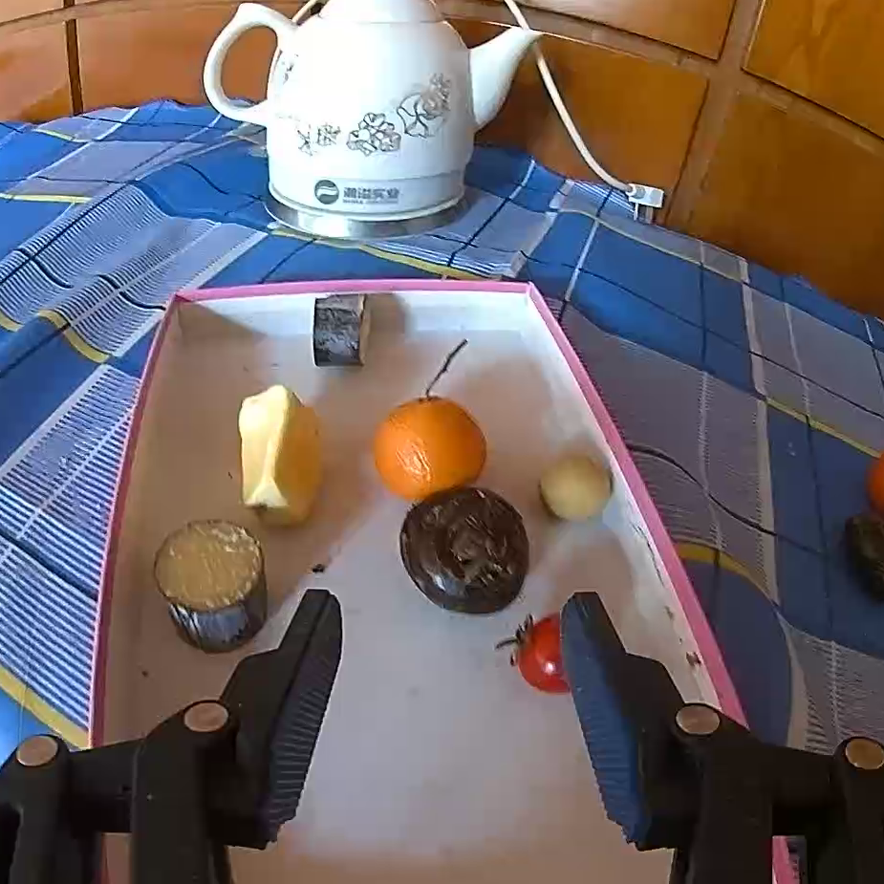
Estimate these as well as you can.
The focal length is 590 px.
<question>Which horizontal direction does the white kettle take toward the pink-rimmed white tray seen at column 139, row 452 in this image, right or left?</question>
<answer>left</answer>
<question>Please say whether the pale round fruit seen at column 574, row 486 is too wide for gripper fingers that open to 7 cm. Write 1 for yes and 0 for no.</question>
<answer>0</answer>
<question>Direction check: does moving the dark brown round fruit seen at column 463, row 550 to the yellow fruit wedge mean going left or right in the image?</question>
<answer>left</answer>
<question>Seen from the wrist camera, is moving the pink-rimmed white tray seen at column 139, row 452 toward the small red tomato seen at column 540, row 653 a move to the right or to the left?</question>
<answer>right</answer>
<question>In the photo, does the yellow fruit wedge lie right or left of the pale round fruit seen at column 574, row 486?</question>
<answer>left</answer>
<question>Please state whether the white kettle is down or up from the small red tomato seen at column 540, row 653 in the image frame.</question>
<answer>up</answer>
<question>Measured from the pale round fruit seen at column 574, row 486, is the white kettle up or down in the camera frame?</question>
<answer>up</answer>
